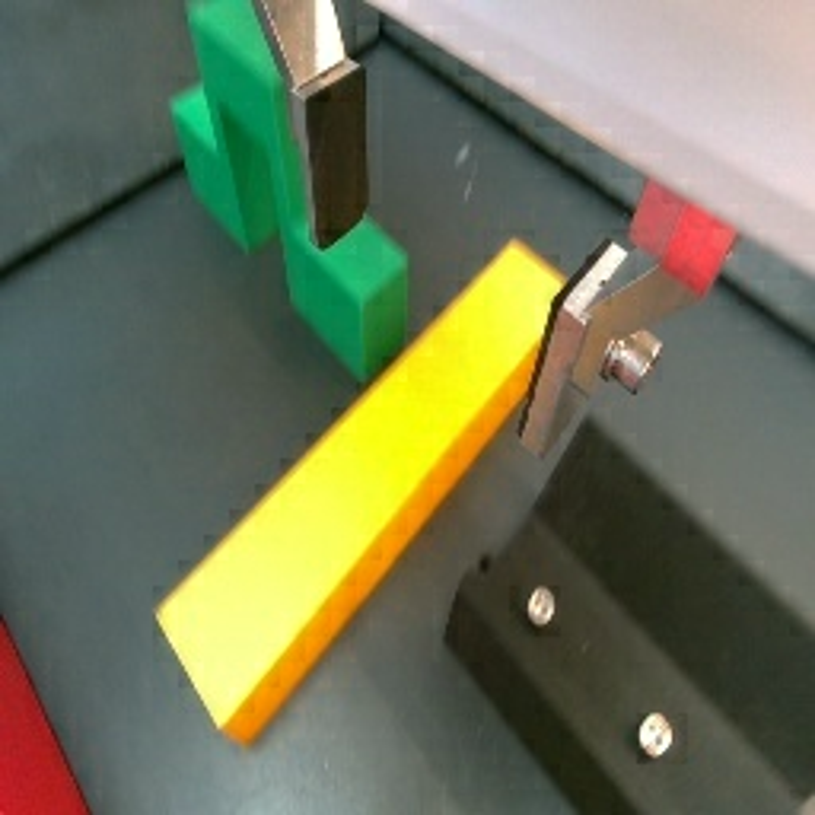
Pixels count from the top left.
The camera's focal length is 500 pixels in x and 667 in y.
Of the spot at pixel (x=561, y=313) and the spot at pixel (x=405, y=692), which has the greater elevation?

the spot at pixel (x=561, y=313)

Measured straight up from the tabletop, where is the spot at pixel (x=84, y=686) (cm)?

approx. 0.0 centimetres

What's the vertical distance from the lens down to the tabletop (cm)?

approx. 20.4 centimetres

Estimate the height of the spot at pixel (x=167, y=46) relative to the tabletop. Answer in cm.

approx. 4.2 centimetres

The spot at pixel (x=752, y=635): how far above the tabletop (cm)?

approx. 2.7 centimetres

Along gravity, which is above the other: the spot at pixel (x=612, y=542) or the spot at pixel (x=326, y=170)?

the spot at pixel (x=326, y=170)

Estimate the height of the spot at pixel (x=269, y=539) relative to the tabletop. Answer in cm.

approx. 3.7 centimetres

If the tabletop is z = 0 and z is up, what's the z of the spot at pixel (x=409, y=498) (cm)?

approx. 3.5 centimetres

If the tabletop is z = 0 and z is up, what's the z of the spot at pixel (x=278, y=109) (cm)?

approx. 9.0 centimetres

